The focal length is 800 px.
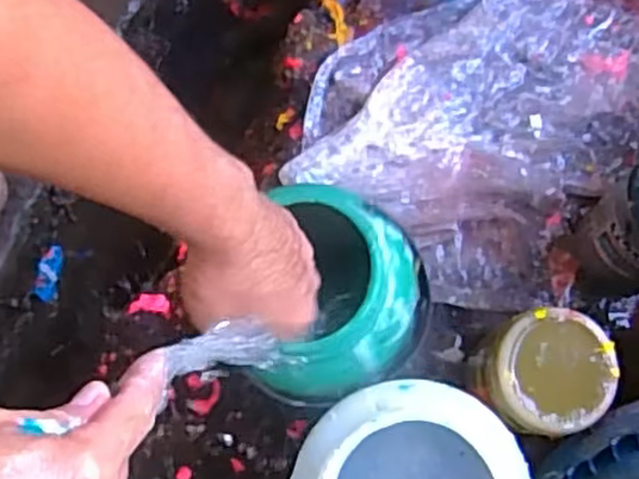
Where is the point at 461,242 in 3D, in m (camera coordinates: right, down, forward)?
(0.141, 0.003, 0.783)

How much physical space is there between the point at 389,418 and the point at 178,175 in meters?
0.213

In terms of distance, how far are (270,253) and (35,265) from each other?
73.9cm

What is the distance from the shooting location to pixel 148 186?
1.356ft

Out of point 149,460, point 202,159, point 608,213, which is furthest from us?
point 149,460

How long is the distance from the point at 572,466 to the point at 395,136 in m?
0.368

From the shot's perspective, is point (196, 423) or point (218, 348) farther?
point (196, 423)

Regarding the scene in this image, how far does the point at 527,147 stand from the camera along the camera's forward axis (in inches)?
31.29

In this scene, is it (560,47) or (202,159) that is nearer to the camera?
(202,159)

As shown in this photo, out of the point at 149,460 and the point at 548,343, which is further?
the point at 149,460

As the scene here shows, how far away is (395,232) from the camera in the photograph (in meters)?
0.615

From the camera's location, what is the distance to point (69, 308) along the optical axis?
1.173 metres

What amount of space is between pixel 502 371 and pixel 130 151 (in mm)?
333

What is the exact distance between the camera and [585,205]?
77.8 cm

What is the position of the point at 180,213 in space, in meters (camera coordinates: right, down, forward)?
(-0.075, -0.014, 0.442)

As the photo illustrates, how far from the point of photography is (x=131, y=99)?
0.390 metres

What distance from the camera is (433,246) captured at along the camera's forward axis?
30.83 inches

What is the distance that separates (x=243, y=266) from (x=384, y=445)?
296 mm

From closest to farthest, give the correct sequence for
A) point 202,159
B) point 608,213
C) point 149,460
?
point 202,159 < point 608,213 < point 149,460

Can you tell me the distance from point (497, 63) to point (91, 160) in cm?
54.3

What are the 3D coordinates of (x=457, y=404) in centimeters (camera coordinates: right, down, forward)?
(9.3, 11.1, 53.9)

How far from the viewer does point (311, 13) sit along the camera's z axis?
87.6cm

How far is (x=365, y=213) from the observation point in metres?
0.595
